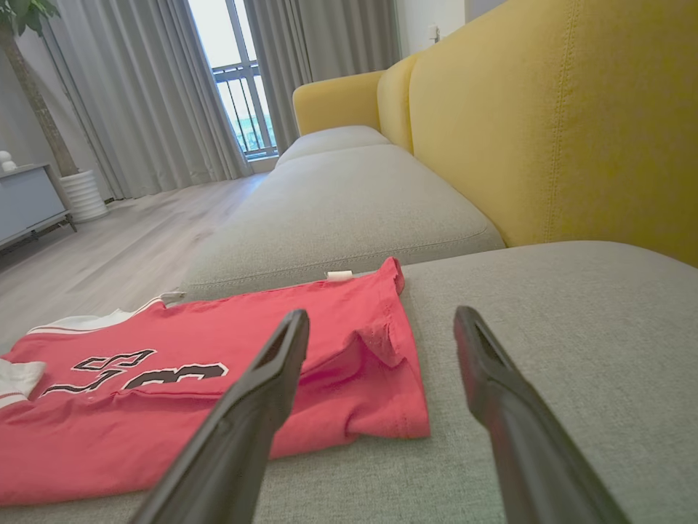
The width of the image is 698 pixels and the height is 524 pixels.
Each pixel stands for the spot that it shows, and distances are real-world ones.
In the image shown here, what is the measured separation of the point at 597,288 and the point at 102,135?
4.116m

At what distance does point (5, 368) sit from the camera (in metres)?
0.322

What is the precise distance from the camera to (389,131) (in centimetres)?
196.3

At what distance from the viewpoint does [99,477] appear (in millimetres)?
196

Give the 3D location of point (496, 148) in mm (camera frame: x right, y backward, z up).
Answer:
(254, -615, 195)

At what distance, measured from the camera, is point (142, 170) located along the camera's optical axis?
140.41 inches

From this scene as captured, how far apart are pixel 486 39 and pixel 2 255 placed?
3176 millimetres

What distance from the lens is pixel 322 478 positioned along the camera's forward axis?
18.3 cm

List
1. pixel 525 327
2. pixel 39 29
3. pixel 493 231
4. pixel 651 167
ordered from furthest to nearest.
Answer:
pixel 39 29, pixel 493 231, pixel 651 167, pixel 525 327

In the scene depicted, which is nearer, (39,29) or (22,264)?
(22,264)

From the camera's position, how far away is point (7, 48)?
2.545 meters

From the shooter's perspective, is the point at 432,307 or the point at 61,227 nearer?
the point at 432,307

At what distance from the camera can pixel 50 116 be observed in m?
2.760

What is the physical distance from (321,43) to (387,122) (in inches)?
63.39

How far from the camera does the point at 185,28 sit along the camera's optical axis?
3.167m

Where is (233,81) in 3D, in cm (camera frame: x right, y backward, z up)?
(-104.1, -346.4, 163.4)

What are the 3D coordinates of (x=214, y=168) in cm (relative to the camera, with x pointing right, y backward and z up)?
(-127.0, -357.7, 87.9)

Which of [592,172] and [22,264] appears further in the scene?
[22,264]

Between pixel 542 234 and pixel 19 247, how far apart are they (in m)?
3.353

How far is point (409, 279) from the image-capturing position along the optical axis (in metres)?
0.377

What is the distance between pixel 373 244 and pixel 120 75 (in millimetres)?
3712

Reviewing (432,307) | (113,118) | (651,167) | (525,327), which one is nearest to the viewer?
(525,327)

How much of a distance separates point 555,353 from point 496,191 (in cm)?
45.1
